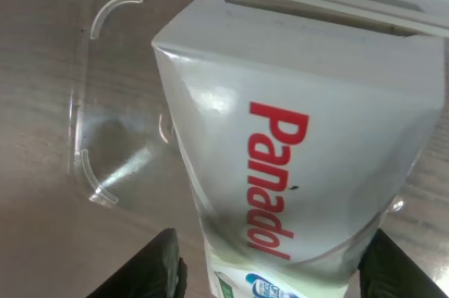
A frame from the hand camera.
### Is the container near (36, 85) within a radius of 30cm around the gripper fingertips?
Yep

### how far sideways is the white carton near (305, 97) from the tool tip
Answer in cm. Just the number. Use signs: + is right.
0.9

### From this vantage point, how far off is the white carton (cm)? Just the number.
6.1

